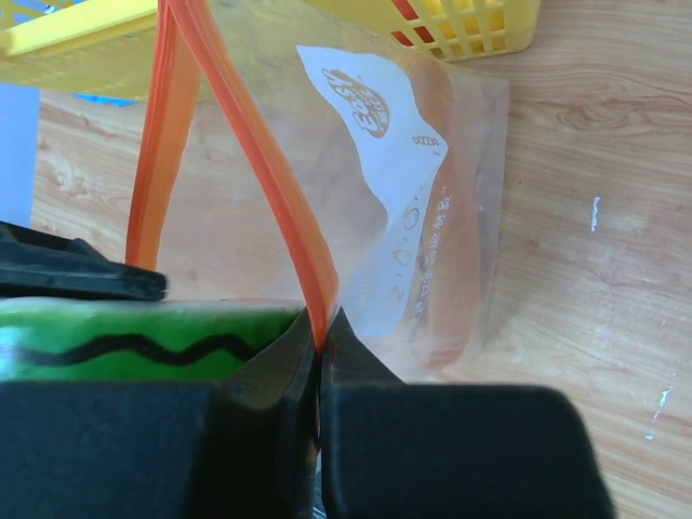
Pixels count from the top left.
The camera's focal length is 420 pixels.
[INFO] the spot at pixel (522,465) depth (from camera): 3.0 cm
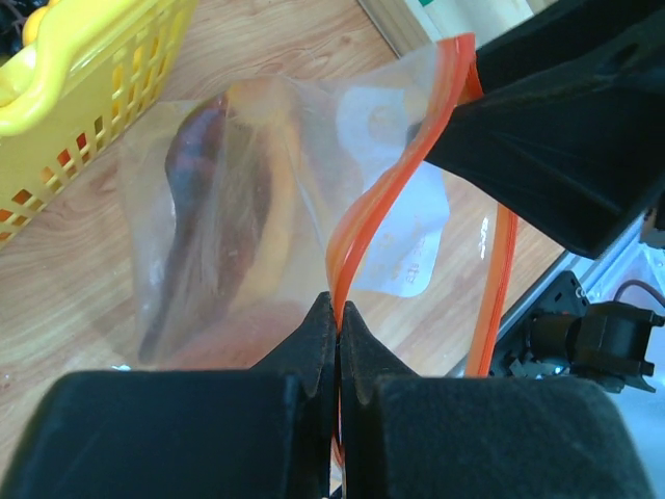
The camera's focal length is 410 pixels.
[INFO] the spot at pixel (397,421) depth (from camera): 3.2 cm
